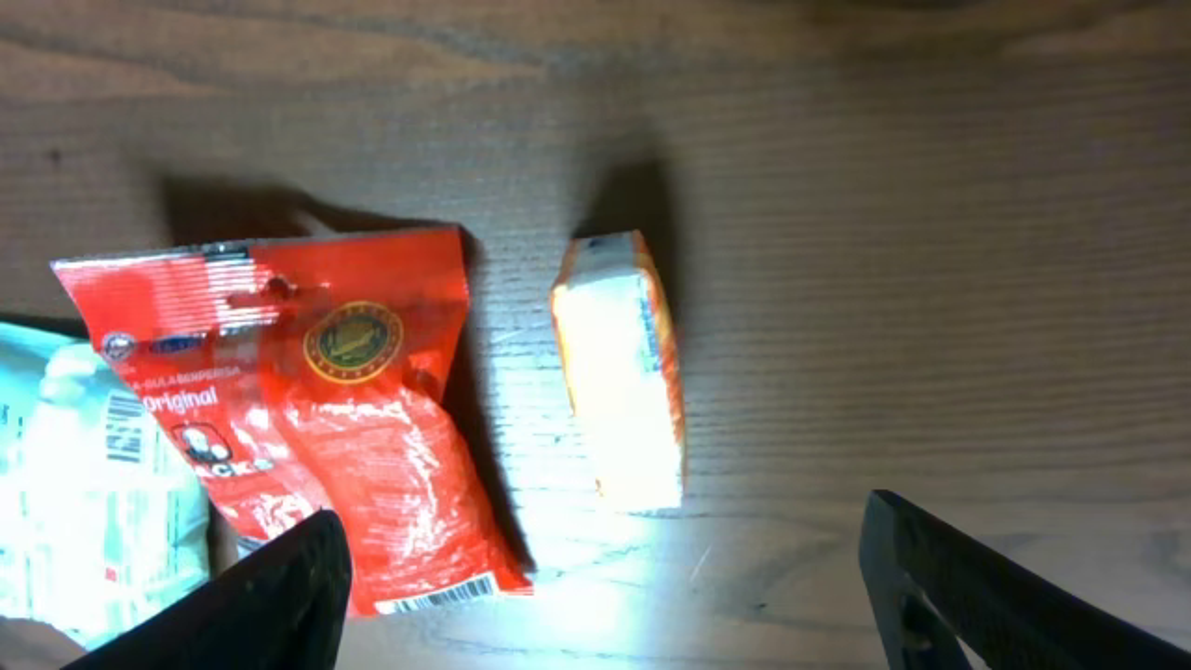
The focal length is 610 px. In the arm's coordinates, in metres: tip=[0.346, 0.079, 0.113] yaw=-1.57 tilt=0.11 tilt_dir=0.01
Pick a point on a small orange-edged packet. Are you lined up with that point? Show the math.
Small orange-edged packet: at (615, 328)
Spot straight below the gripper: (591, 380)
Offset right in the image ≈ 0.006 m
Offset up in the image ≈ 0.014 m
Image right, in the arm's axes = (cos(yaw), sin(yaw)) = (cos(-1.57), sin(-1.57)) = (0.001, -1.000)
Image up, in the arm's axes = (-sin(yaw), cos(yaw)) = (1.000, 0.001)
Move = offset right × image right + offset up × image up = 0.006 × (0.001, -1.000) + 0.014 × (1.000, 0.001) = (0.014, -0.006) m
Goal = tip + move = (0.346, 0.079) + (0.014, -0.006) = (0.360, 0.073) m
Length of the move = √(0.014² + (-0.006)²) = 0.015 m
Lined up (within 0.02 m)? 0.015 < 0.02, so yes
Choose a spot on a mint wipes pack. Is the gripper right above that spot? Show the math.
Mint wipes pack: at (101, 492)
Spot straight below the gripper: (591, 380)
Offset right in the image ≈ -0.173 m
Offset up in the image ≈ -0.058 m
Image right, in the arm's axes = (cos(yaw), sin(yaw)) = (cos(-1.57), sin(-1.57)) = (0.001, -1.000)
Image up, in the arm's axes = (-sin(yaw), cos(yaw)) = (1.000, 0.001)
Move = offset right × image right + offset up × image up = -0.173 × (0.001, -1.000) + (-0.058) × (1.000, 0.001) = (-0.058, 0.173) m
Goal = tip + move = (0.346, 0.079) + (-0.058, 0.173) = (0.288, 0.252) m
Length of the move = √((-0.058)² + 0.173²) = 0.182 m
Lined up (within 0.02 m)? 0.182 ≥ 0.02, so no
